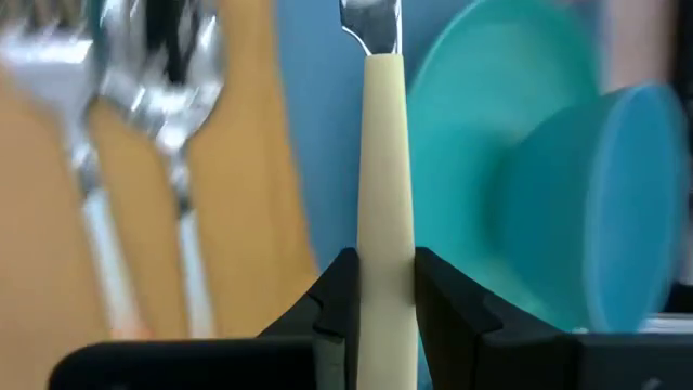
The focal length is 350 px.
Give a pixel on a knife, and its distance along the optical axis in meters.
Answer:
[387, 163], 0.100 meters

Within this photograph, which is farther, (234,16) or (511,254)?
(511,254)

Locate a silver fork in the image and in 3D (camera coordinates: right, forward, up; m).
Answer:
(81, 163), at (-0.087, 0.113, 0.012)

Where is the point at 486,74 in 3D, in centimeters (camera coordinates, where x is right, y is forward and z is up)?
(9.2, 23.4, 8.4)

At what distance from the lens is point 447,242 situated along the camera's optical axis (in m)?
0.227

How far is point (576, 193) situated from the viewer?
16.5cm

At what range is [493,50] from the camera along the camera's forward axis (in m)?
0.229

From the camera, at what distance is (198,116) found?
0.130 meters

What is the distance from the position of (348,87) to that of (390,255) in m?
0.103

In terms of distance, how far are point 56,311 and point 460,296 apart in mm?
126

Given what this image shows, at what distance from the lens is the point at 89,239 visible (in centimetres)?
11.5

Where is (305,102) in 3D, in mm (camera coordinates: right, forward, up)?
(-20, 158, 44)

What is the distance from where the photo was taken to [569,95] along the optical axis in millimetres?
275

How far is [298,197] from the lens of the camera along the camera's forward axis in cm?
15.9

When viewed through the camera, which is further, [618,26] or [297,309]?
[618,26]

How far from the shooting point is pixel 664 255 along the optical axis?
0.238 meters

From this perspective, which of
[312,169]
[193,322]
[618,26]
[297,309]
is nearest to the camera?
[297,309]

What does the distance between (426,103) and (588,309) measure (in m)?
0.136

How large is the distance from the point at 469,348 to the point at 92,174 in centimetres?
12.4
